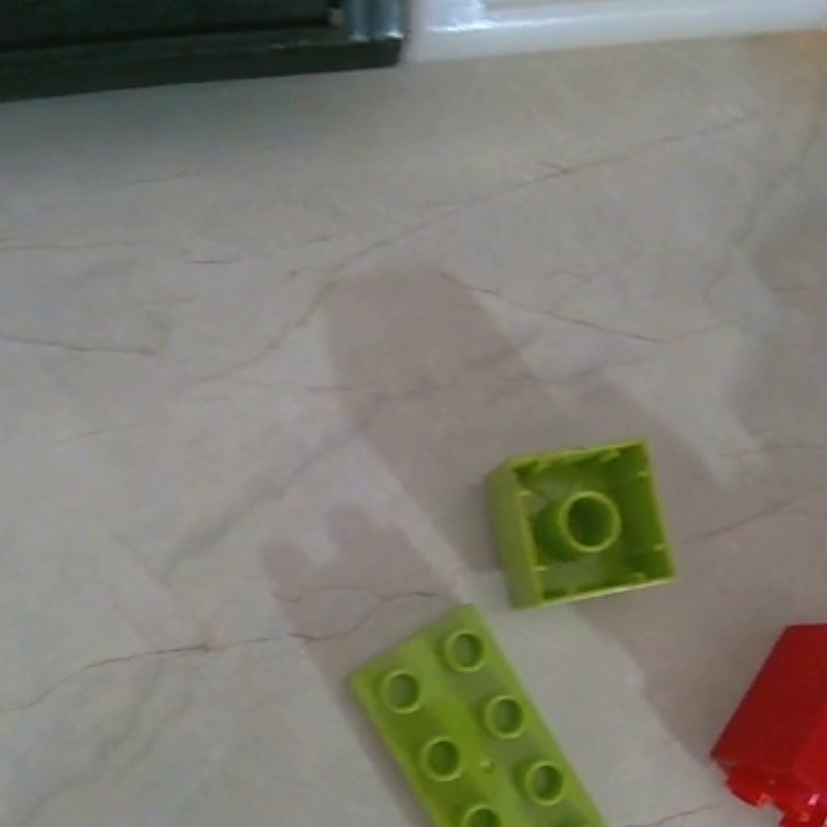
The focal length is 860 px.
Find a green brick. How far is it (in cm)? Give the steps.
Pixel: (470, 740)
Opposite edges: (425, 806), (547, 733)
Size in pixels = √((547 - 425)² + (806 - 733)²) = 142 px
Actual size ≈ 3.0 cm
Distance = focal length × actual size / size in pixels = 860 × 3.0 / 142 = 18.2 cm
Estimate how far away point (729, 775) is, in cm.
19.7
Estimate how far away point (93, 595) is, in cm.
18.3
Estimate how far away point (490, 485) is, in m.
0.197
